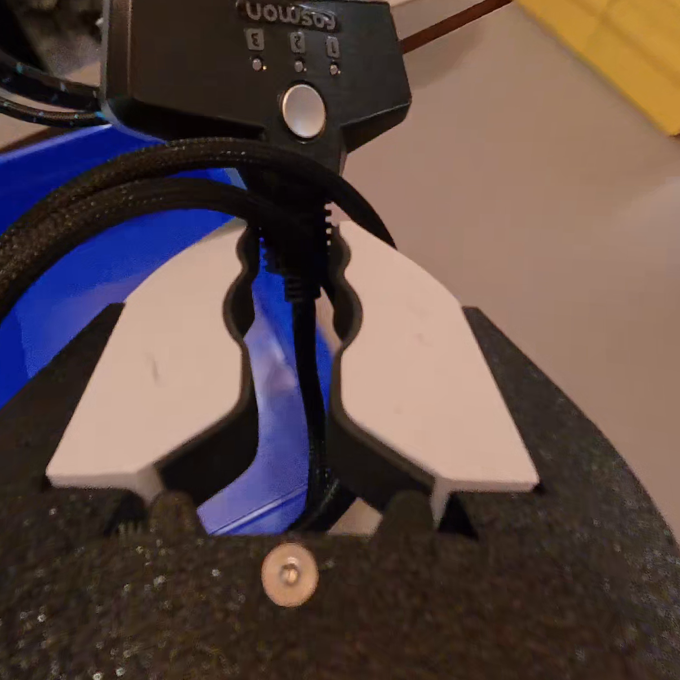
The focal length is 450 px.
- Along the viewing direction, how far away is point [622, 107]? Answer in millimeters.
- 473 mm.
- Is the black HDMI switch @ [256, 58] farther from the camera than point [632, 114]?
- No.
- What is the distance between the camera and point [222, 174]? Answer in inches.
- 12.2 in.
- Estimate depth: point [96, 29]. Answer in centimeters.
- 132.4 cm.
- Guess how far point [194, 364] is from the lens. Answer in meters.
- 0.079 m.
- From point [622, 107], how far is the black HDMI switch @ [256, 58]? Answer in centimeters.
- 51.1 cm.
